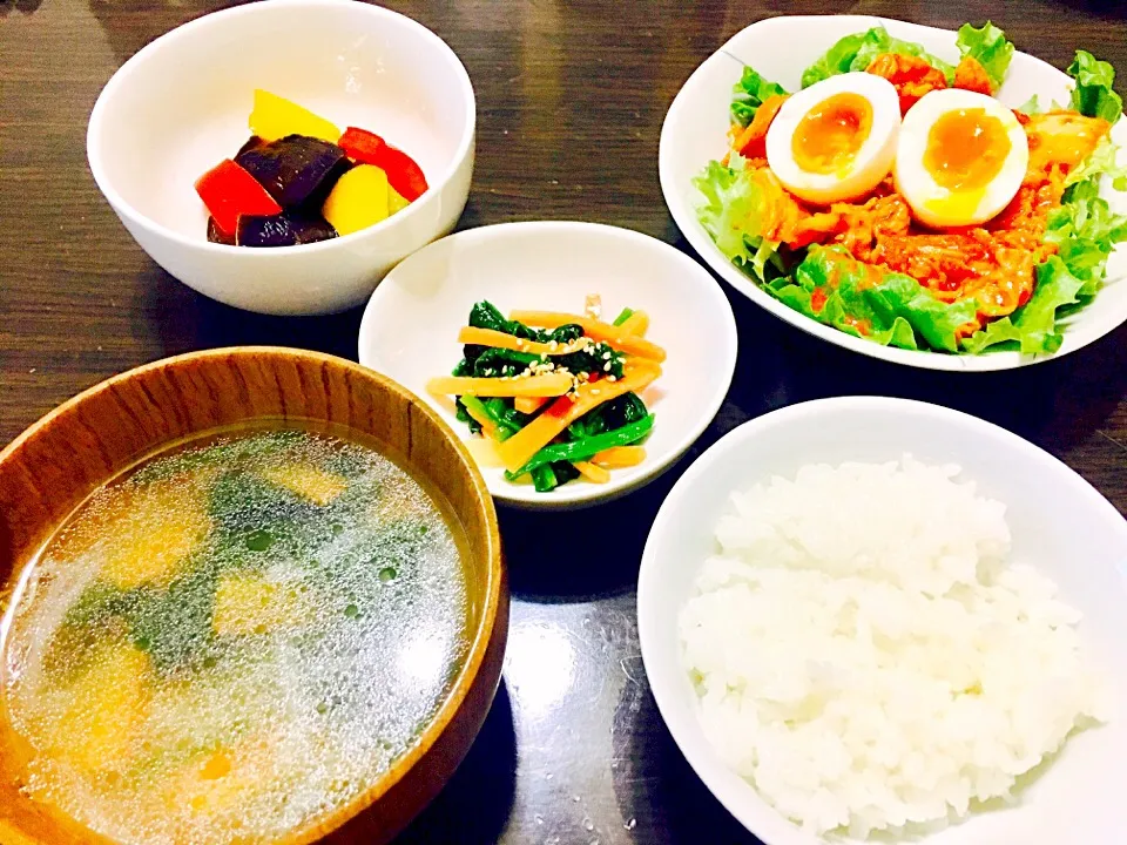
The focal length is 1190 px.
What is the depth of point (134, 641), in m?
0.27
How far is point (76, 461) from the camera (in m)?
0.28
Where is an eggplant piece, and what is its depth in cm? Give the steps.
Pixel: (296, 169)
Endpoints: (235, 162), (346, 169)
Size in the image = √((346 - 235)² + (169 - 162)²) = 111 px
Actual size ≈ 3.5 cm
Depth = focal length × actual size / size in the image = 1190 × 3.5 / 111 = 37.5 cm
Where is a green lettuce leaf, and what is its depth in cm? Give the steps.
Pixel: (870, 303)
Endpoints: (771, 282), (957, 329)
Size in the image = √((957 - 771)² + (329 - 282)²) = 192 px
Actual size ≈ 6.1 cm
Depth = focal length × actual size / size in the image = 1190 × 6.1 / 192 = 37.8 cm
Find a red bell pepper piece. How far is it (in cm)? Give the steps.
Pixel: (385, 161)
Endpoints: (344, 130), (424, 190)
Size in the image = √((424 - 344)² + (190 - 130)²) = 100 px
Actual size ≈ 3.3 cm
Depth = focal length × actual size / size in the image = 1190 × 3.3 / 100 = 39.3 cm
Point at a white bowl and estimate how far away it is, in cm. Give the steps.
Pixel: (560, 285)
Endpoints: (377, 292), (733, 359)
Size in the image = √((733 - 377)² + (359 - 292)²) = 362 px
Actual size ≈ 11.6 cm
Depth = focal length × actual size / size in the image = 1190 × 11.6 / 362 = 38.1 cm
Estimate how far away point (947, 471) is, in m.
0.32
